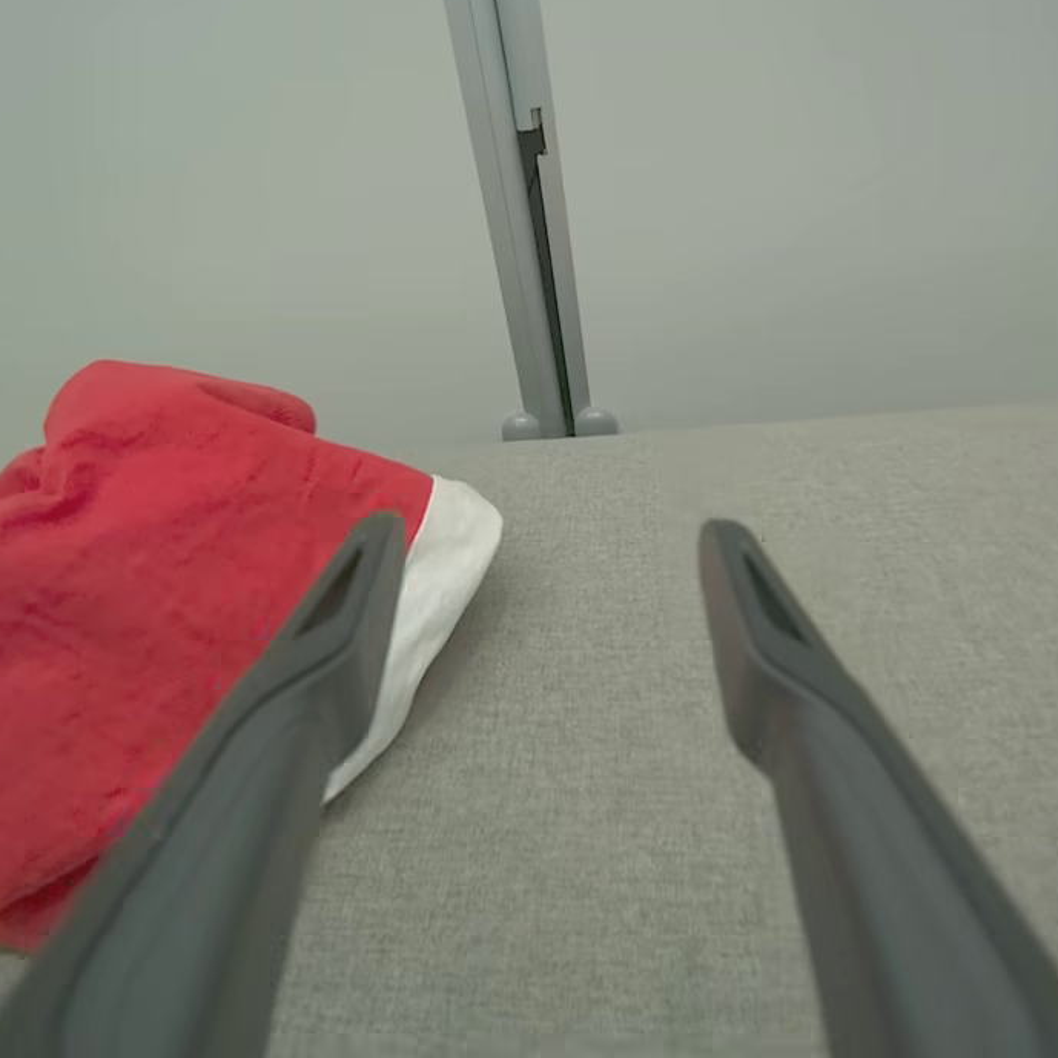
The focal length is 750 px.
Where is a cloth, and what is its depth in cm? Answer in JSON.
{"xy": [111, 587], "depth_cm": 18.3}
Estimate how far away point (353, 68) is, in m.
0.577
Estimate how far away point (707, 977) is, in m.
0.163
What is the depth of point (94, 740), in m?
0.176
